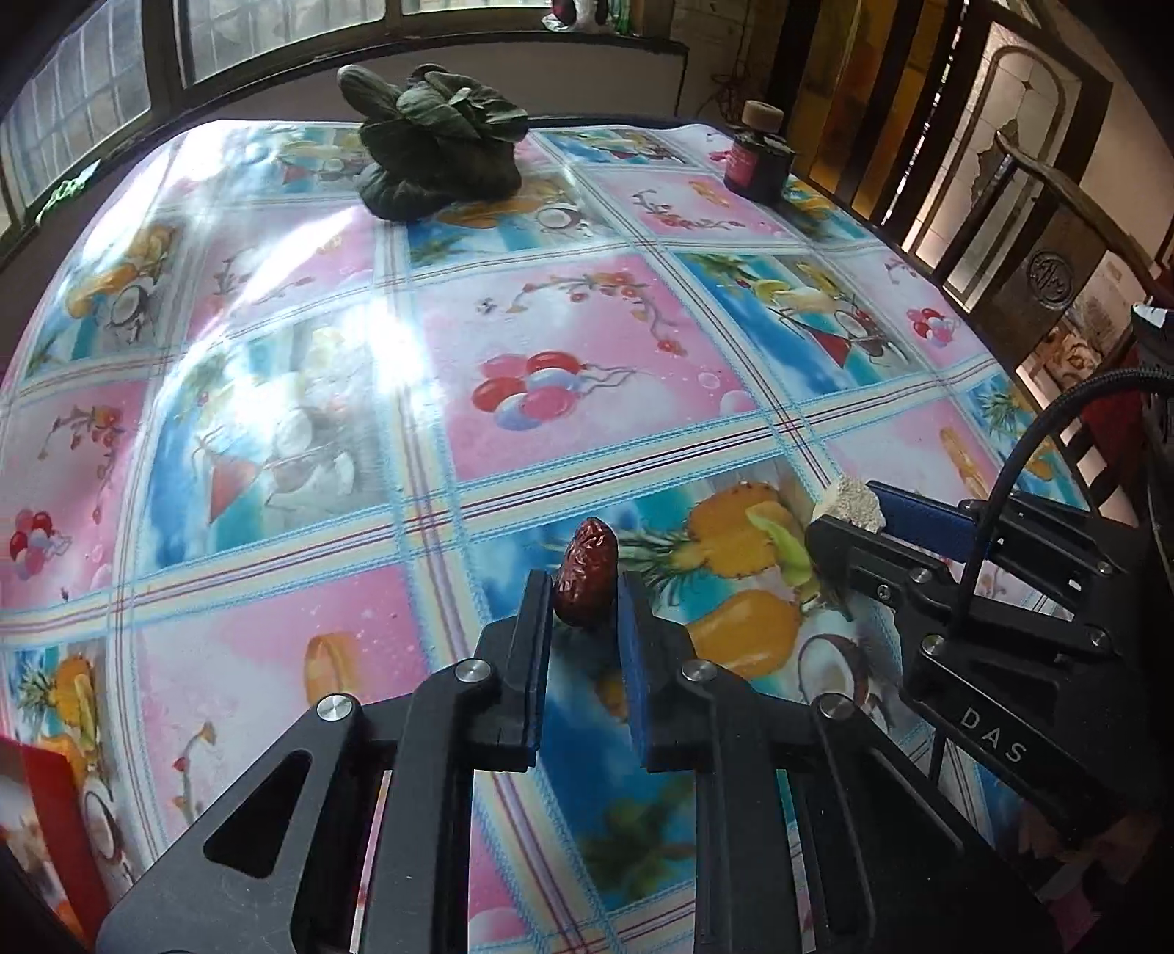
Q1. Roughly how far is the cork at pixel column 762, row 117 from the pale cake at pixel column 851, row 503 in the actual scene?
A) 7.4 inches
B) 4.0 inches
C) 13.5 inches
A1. C) 13.5 inches

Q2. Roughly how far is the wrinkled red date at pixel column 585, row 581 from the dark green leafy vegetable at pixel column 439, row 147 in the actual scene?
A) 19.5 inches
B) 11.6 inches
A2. B) 11.6 inches

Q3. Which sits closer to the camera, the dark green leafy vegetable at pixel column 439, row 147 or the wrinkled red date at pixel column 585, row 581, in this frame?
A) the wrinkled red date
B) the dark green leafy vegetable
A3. A) the wrinkled red date

